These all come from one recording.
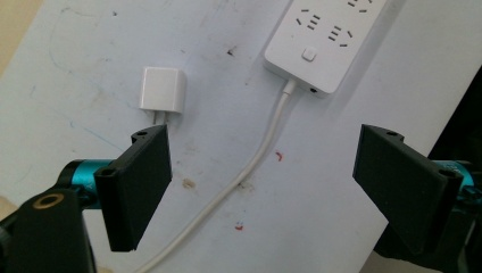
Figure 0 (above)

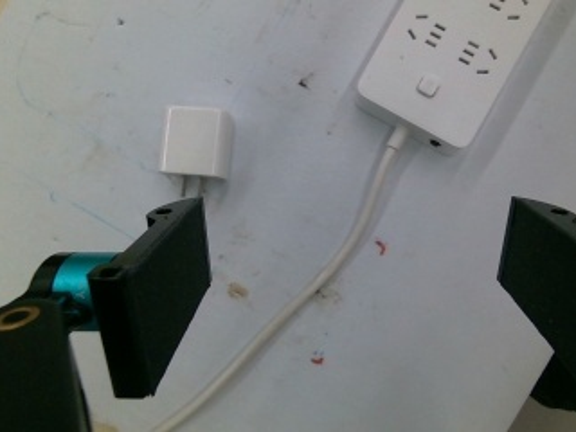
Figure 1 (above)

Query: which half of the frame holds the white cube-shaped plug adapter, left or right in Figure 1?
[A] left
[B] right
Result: [A]
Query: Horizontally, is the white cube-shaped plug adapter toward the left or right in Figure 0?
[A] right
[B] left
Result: [B]
